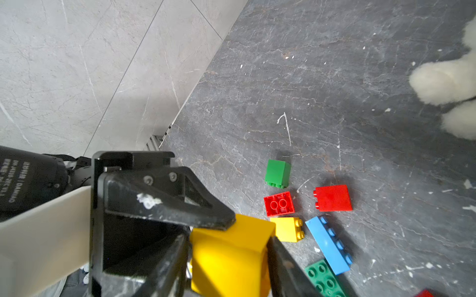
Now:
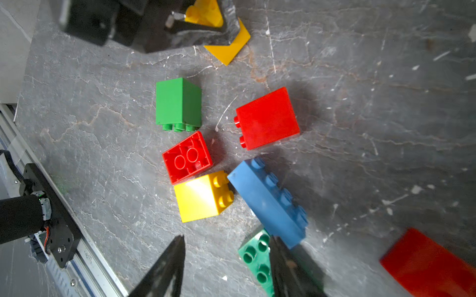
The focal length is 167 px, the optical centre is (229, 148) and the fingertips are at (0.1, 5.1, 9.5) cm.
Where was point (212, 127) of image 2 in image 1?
[294, 189]
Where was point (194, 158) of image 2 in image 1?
[283, 205]
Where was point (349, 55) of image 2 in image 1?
[389, 174]
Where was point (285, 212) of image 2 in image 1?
[339, 251]
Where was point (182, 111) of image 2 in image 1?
[282, 179]
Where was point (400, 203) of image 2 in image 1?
[418, 271]
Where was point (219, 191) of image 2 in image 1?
[297, 229]
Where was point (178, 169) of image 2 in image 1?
[272, 209]
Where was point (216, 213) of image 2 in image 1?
[295, 240]
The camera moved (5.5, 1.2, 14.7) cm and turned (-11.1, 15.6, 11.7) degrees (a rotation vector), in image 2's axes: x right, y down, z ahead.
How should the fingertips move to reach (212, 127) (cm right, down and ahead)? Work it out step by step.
Same point in image 1: (294, 189)
Lens distortion: small
With the camera's turn undone = (294, 189) rotated by (11.1, -15.6, -11.7) degrees = (248, 146)
Disparity in x = 248 - 212 = 36 px
Pixels from centre = 248 - 229 = 19 px
Depth = (focal length × move right - pixels from centre × move ahead) / disparity = (167 × 5.5 - 19 × 14.7) / 36 = (918.5 - 279.3) / 36 = 639.2 / 36 = 17.8 cm
Right of the camera = (x - centre x) × depth / focal length = (212 - 229) × 17.8 / 167 = -1.8 cm
Down from the camera = (y - centre y) × depth / focal length = (127 - 148) × 17.8 / 167 = -2.2 cm
From the fingertips = (right, down, depth) - fingertips = (-1.8, -2.2, 17.8) - (0.1, 5.1, 9.5) = (-1.9, -7.3, 8.3) cm
Would the fingertips close on that exact spot? no
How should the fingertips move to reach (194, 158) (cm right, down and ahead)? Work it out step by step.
Same point in image 1: (283, 205)
Lens distortion: small
With the camera's turn undone = (283, 205) rotated by (11.1, -15.6, -11.7) degrees = (241, 162)
Disparity in x = 241 - 194 = 47 px
Pixels from centre = 241 - 229 = 12 px
Depth = (focal length × move right - pixels from centre × move ahead) / disparity = (167 × 5.5 - 12 × 14.7) / 47 = (918.5 - 176.4) / 47 = 742.1 / 47 = 15.8 cm
Right of the camera = (x - centre x) × depth / focal length = (194 - 229) × 15.8 / 167 = -3.3 cm
Down from the camera = (y - centre y) × depth / focal length = (158 - 148) × 15.8 / 167 = 0.9 cm
From the fingertips = (right, down, depth) - fingertips = (-3.3, 0.9, 15.8) - (0.1, 5.1, 9.5) = (-3.4, -4.2, 6.3) cm
Would the fingertips close on that exact spot? no
